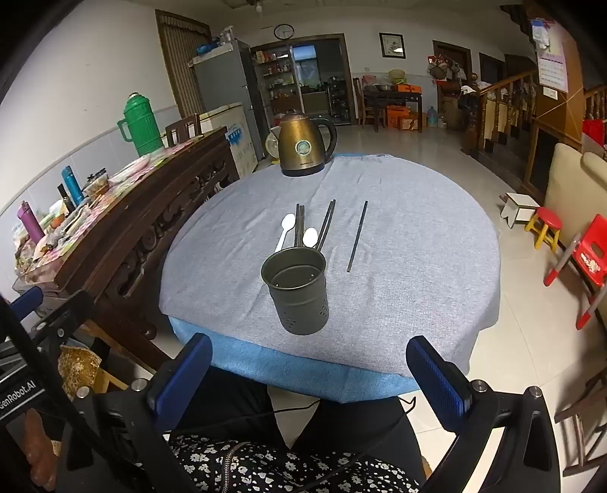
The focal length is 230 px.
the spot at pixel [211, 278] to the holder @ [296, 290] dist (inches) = 10
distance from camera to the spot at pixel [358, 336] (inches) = 12
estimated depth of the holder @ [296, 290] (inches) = 10
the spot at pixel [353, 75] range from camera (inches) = 127
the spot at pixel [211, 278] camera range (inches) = 18
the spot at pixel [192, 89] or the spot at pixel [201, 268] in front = spot at pixel [201, 268]
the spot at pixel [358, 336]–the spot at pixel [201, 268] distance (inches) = 14
